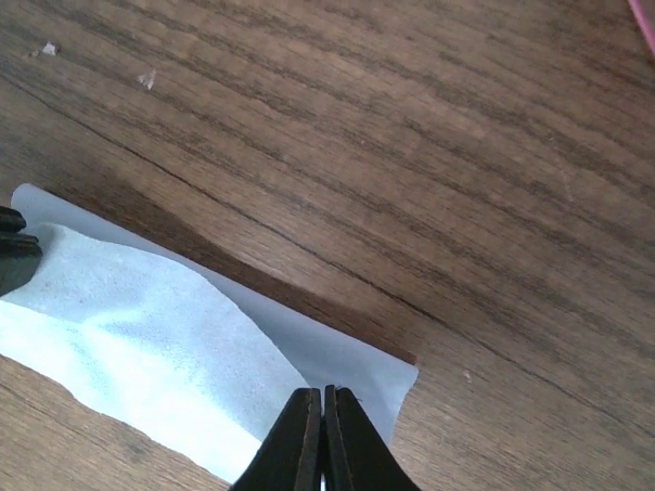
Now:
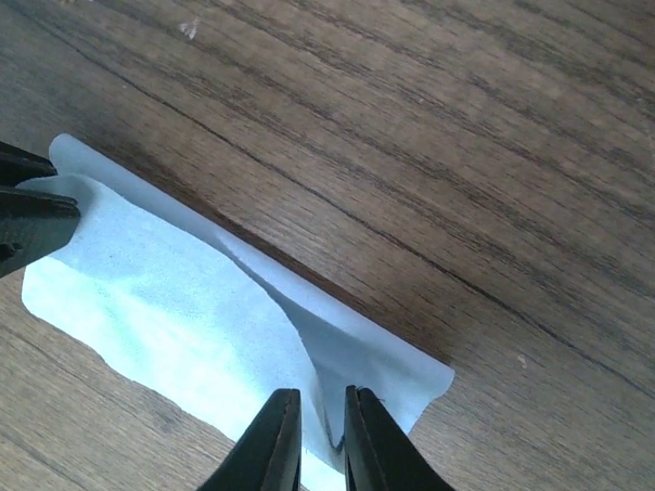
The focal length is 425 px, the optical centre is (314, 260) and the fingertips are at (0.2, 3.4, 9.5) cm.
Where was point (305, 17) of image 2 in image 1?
[254, 69]
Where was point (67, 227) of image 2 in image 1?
[27, 265]
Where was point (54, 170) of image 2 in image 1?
[23, 222]
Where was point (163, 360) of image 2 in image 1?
[131, 391]
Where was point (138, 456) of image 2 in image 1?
[108, 489]
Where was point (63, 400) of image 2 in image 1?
[32, 437]
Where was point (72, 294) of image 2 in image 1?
[40, 332]
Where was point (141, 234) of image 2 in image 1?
[111, 269]
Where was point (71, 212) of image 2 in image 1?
[31, 251]
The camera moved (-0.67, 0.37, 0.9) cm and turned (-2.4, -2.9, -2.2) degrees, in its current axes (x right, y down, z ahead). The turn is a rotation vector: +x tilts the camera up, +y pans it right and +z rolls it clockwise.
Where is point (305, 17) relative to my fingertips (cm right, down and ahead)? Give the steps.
Same point in image 1: (254, 69)
Lens distortion: small
With the camera's turn undone = (254, 69) rotated by (2.4, 2.9, 2.2) degrees = (283, 47)
Shift in y = 47 - 17 = 30 px
Pixels from centre = 47 - 260 = -213 px
Depth = (focal length * move down - pixels from centre * move ahead) / shift = (425 * 0.37 - (-213) * 0.9) / 30 = (157.25 - (-191.7)) / 30 = 348.95 / 30 = 11.6 cm
Right of the camera = (x - centre x) * depth / focal length = (305 - 314) * 11.6 / 425 = -0.2 cm
Down from the camera = (y - centre y) * depth / focal length = (17 - 260) * 11.6 / 425 = -6.6 cm
Offset = (right, down, depth) - fingertips = (-0.2, -6.6, 11.6) - (0.2, 3.4, 9.5) = (-0.4, -10.0, 2.1) cm
Would the fingertips close on that exact spot? no
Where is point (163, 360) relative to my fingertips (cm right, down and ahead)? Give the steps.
Same point in image 1: (131, 391)
Lens distortion: small
With the camera's turn undone = (131, 391) rotated by (2.4, 2.9, 2.2) degrees = (154, 363)
Shift in x = 154 - 163 = -9 px, too small to triangulate
Depth ~ 13.8 cm
Right of the camera = (x - centre x) * depth / focal length = (163 - 314) * 13.8 / 425 = -4.9 cm
Down from the camera = (y - centre y) * depth / focal length = (360 - 260) * 13.8 / 425 = 3.2 cm
Offset = (right, down, depth) - fingertips = (-4.9, 3.2, 13.8) - (0.2, 3.4, 9.5) = (-5.1, -0.2, 4.3) cm
Would the fingertips close on that exact spot? no
